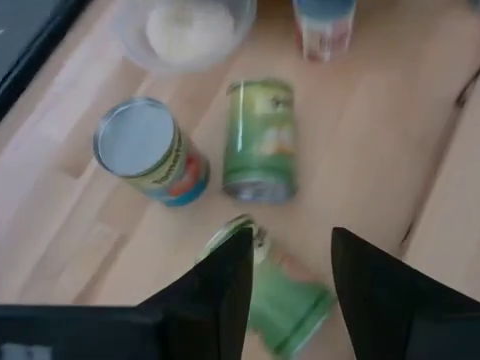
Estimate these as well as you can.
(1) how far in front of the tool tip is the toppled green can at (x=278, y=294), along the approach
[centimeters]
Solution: 9.3 centimeters.
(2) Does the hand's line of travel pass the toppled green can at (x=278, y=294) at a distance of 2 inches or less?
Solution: no
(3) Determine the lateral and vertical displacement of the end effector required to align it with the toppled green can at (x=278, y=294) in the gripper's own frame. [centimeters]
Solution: Right by 0.2 centimeters, then down by 9.7 centimeters.
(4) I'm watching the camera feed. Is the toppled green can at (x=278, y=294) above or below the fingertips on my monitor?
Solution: Below.
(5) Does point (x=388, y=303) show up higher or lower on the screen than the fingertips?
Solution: Lower.
